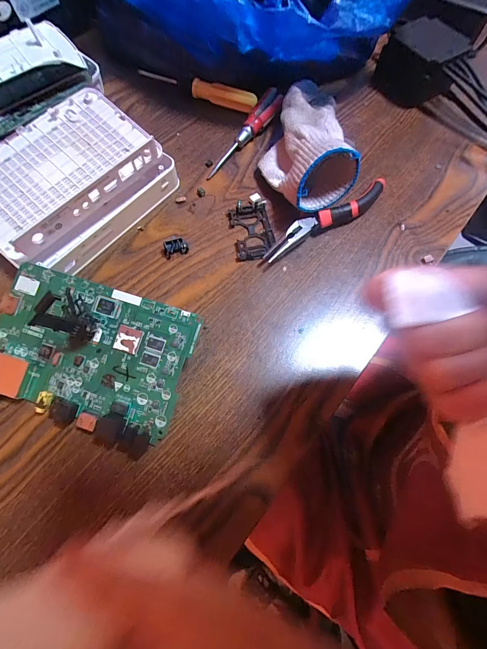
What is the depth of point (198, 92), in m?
0.37
